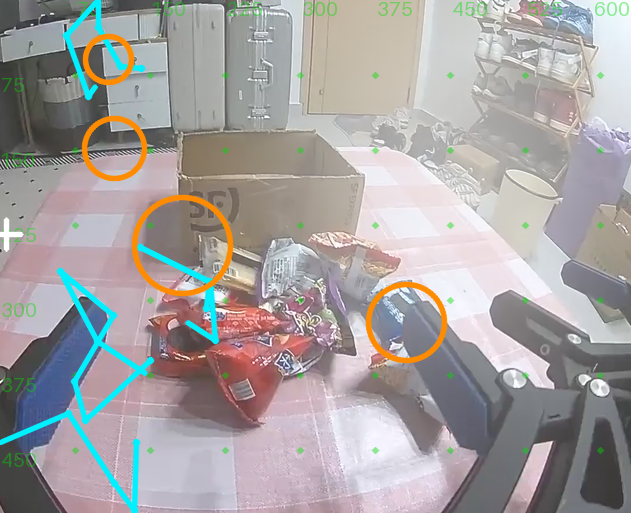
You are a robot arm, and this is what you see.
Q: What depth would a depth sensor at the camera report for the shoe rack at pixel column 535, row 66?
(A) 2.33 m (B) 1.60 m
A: B
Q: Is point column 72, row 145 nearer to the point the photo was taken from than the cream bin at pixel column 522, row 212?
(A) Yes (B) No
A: B
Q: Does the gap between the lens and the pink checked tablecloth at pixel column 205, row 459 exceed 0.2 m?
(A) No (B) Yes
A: B
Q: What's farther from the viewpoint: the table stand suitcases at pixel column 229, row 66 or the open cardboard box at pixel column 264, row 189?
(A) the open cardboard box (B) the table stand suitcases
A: B
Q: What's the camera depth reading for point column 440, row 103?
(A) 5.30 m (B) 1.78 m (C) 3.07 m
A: C
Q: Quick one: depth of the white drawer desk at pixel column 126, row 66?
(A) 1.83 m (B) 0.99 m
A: A
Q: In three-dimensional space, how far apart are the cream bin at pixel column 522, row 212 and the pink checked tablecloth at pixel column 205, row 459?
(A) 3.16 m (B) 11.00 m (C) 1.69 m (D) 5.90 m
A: C
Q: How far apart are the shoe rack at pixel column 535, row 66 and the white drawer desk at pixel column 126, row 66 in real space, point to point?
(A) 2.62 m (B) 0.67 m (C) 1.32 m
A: A
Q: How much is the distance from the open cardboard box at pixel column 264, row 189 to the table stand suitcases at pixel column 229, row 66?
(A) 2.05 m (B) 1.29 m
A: A
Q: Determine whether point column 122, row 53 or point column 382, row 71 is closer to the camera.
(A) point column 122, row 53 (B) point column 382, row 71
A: A
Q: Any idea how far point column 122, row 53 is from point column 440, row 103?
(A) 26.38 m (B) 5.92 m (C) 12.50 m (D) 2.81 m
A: D
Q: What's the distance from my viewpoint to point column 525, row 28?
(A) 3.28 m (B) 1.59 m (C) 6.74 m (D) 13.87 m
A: B
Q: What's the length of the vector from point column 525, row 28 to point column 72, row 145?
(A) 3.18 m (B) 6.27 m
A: A
